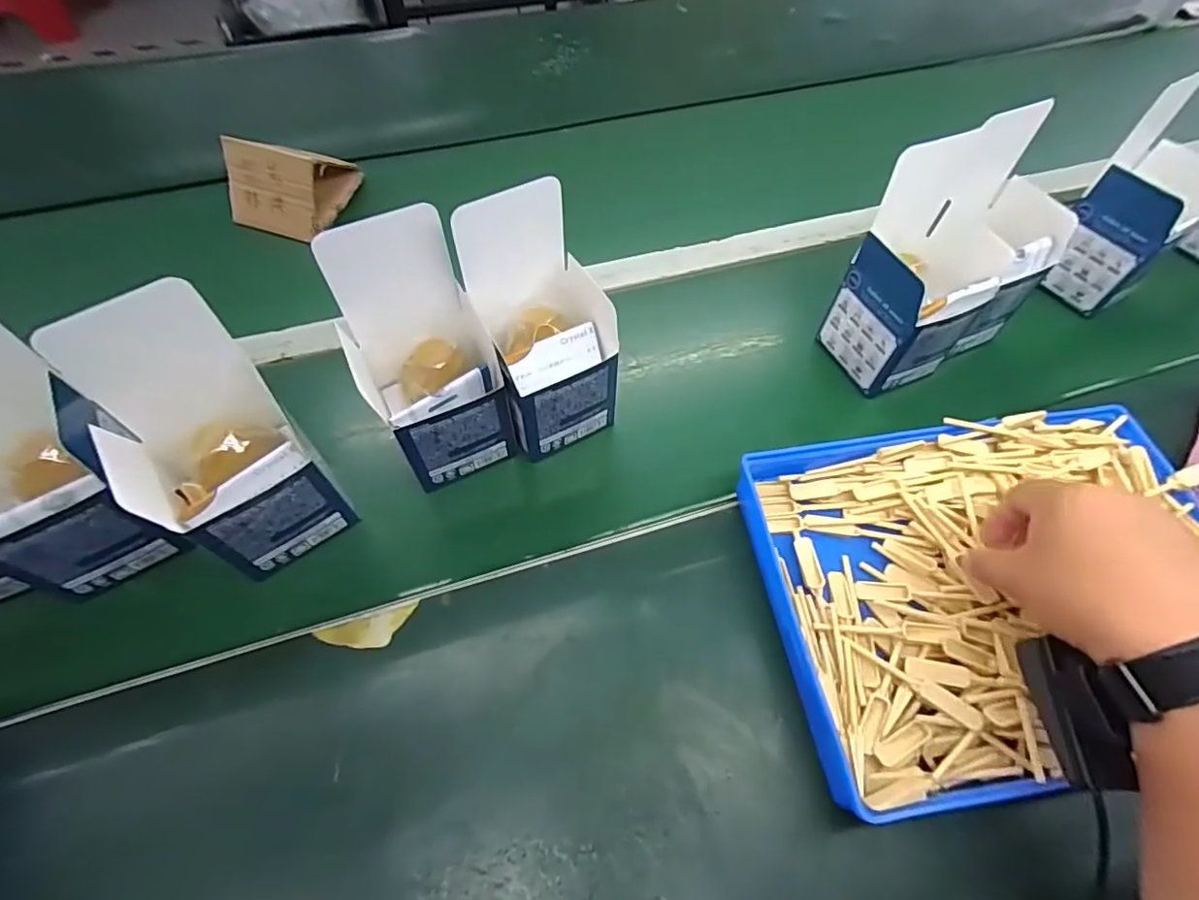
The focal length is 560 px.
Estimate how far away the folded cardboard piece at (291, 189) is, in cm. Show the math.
Opposite edges: (222, 152), (363, 180)
Real span ≈ 15.6 cm
Span in pixels = √((363 - 222)² + (180 - 152)²) = 144 px
Distance from the camera = focal length · real span / span in pixels = 560 · 15.6 / 144 = 60.7 cm
